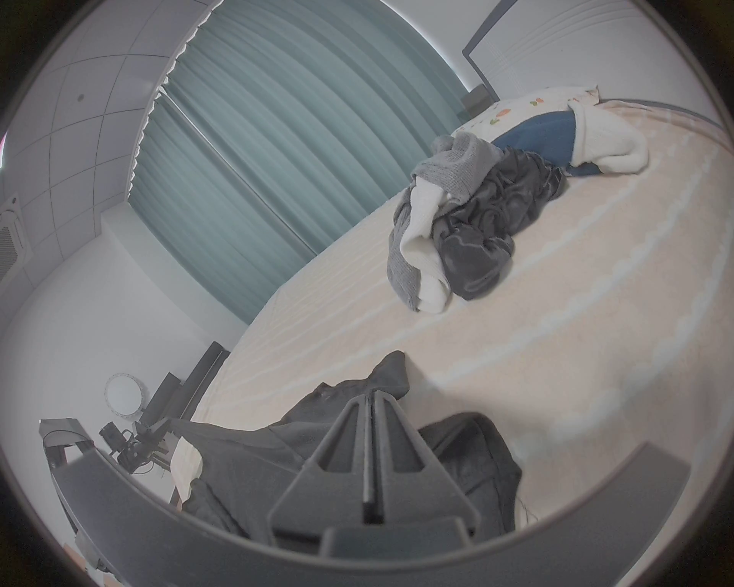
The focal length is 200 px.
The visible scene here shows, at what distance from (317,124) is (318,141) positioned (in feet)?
0.411

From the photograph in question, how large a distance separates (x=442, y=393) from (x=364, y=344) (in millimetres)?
142

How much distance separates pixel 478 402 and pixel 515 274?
138 millimetres

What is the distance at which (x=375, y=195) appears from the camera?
137.2 centimetres

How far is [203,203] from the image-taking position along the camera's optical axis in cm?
147.4

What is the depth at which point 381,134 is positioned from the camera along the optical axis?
112.3 centimetres

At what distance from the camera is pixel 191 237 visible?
1.689m

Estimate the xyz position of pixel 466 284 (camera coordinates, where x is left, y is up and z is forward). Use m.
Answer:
(-0.106, 0.010, 0.197)

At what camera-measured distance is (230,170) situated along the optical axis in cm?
130.5

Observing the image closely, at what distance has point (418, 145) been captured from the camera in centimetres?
114.3

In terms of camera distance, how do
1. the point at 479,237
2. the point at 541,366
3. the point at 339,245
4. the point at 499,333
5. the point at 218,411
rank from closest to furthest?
the point at 541,366, the point at 499,333, the point at 479,237, the point at 218,411, the point at 339,245

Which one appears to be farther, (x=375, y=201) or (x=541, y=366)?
(x=375, y=201)

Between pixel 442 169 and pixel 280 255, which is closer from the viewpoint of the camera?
pixel 442 169

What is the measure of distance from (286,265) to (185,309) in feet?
4.928

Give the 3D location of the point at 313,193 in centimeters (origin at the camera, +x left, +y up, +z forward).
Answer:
(41.0, 77.5, 140.5)

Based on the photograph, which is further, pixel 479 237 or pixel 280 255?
pixel 280 255

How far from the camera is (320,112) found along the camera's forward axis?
1.049m

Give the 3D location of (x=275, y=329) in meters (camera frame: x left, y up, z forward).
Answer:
(0.339, -0.135, 0.686)

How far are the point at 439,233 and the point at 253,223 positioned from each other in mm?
1862

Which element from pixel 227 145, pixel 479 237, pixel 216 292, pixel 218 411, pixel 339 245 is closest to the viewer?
pixel 479 237

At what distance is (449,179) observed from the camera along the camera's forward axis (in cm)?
18.1

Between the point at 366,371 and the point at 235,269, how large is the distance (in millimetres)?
2247

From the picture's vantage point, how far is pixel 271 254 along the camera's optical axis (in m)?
1.767
